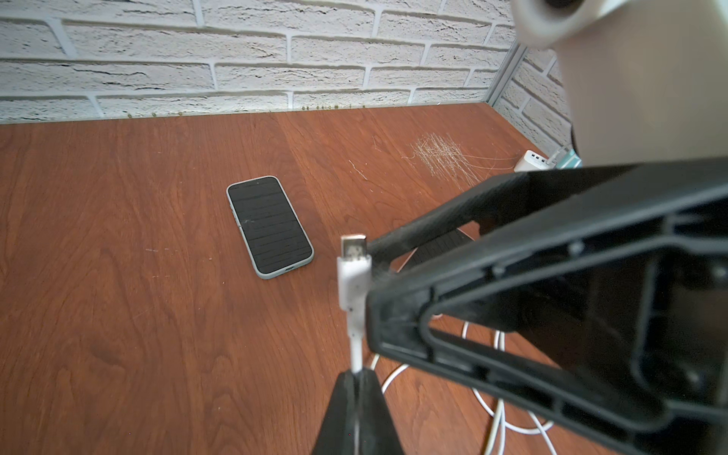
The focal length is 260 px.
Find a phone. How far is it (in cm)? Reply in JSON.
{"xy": [279, 245], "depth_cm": 32.1}
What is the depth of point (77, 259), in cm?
27.3
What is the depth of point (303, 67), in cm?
50.1
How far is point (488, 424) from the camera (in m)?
0.260
